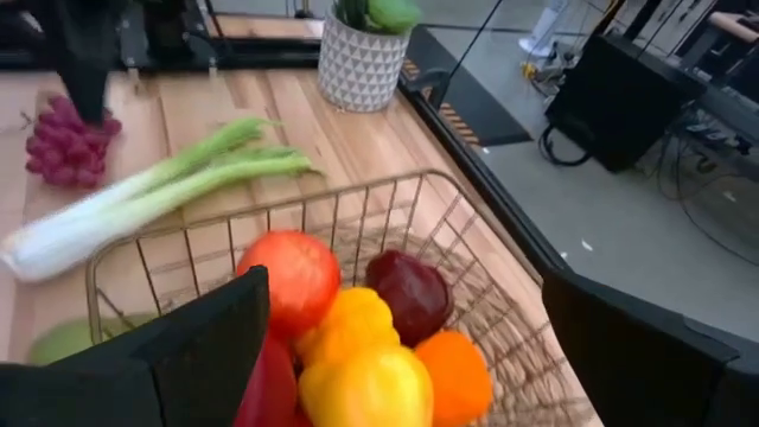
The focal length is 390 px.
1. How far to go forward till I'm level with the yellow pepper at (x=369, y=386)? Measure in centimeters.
7.4 cm.
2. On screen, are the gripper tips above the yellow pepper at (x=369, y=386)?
Yes.
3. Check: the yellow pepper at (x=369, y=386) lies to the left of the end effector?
Yes.
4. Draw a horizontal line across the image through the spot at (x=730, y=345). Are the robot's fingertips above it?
Yes.
